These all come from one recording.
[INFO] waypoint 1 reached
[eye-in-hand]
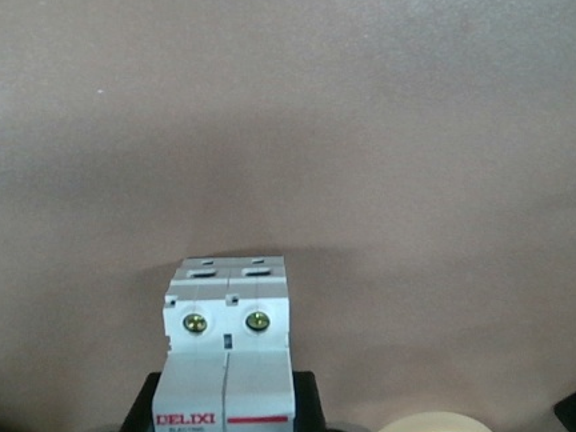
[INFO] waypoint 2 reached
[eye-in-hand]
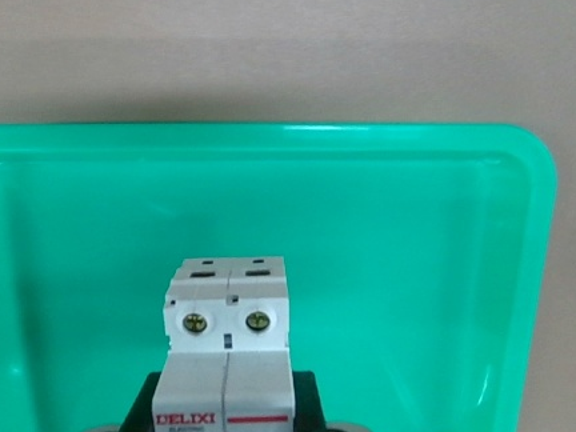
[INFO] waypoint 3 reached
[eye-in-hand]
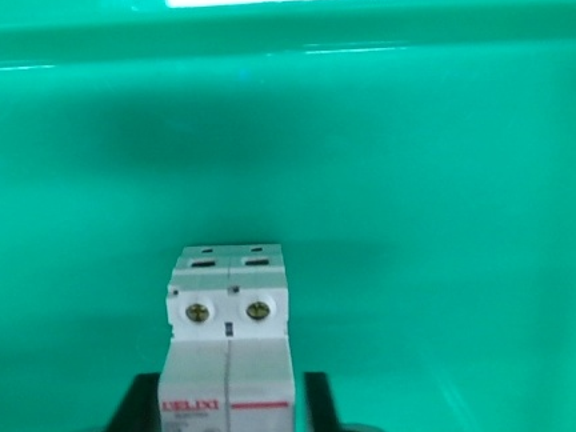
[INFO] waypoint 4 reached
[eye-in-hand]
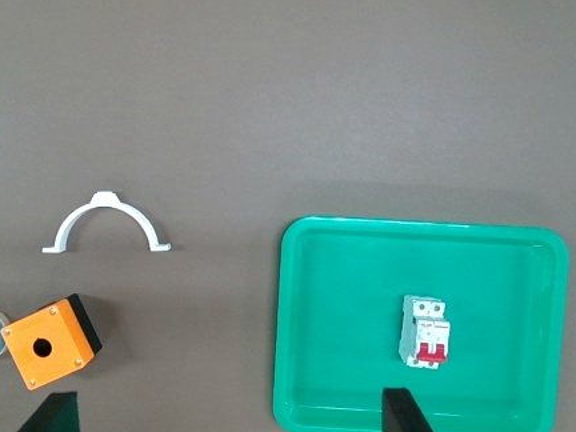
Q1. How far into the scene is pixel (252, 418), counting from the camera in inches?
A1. Roughly 25.2 inches

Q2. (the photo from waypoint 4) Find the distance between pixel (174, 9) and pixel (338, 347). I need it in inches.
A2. Roughly 17.7 inches

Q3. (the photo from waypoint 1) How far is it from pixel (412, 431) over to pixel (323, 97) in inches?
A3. Roughly 5.1 inches

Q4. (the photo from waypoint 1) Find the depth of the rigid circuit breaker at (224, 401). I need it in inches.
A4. Roughly 5.0 inches

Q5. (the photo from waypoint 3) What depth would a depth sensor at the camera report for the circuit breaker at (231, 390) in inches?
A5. Roughly 5.2 inches

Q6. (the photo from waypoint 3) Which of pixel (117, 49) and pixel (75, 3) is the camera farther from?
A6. Pixel (117, 49)

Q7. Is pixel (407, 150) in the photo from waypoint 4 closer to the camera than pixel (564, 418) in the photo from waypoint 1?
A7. No

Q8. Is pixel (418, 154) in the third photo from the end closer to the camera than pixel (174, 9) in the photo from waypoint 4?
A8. Yes

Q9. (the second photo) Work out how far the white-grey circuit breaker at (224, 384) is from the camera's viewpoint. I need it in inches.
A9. Roughly 5.3 inches

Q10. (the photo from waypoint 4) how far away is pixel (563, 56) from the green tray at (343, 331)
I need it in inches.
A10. Roughly 16.4 inches

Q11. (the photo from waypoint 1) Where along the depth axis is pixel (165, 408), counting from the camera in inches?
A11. Roughly 5.0 inches

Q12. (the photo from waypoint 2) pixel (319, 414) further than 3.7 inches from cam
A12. Yes

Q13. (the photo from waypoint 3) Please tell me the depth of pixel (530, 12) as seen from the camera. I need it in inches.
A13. Roughly 6.0 inches

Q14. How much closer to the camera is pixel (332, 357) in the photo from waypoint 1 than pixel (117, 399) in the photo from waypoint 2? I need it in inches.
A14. 5.1 inches

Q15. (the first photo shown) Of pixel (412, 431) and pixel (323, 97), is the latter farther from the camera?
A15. No

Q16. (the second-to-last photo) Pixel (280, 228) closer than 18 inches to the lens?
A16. Yes

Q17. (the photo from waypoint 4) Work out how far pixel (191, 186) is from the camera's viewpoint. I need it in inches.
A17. Roughly 24.3 inches

